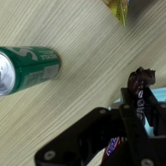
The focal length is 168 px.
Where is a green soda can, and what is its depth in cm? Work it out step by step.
Pixel: (37, 62)
Opposite edges: (16, 47), (16, 91)
Span in pixels = 91 − 47 = 44 px
True span ≈ 5.3 cm
Depth = focal length × true span ÷ span in pixels = 168 × 5.3 ÷ 44 = 20.2 cm
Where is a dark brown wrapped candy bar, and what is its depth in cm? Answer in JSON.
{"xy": [140, 79], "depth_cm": 14.9}
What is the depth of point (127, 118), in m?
0.104
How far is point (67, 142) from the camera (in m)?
0.090
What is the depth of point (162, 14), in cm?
23.4
